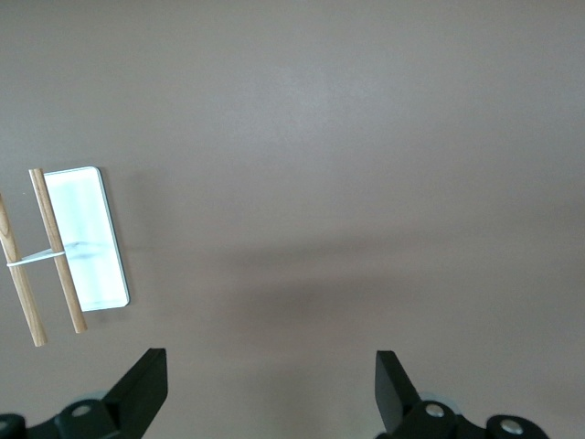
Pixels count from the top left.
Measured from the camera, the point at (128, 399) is 11.6 cm away.
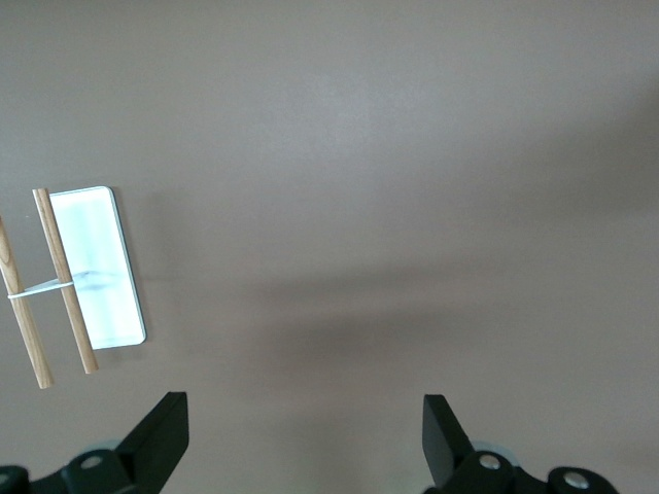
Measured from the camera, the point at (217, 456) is 69.1 cm away.
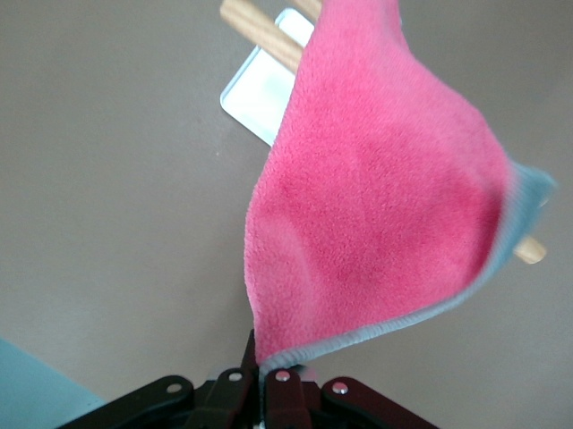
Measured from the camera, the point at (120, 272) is 36.0 cm away.
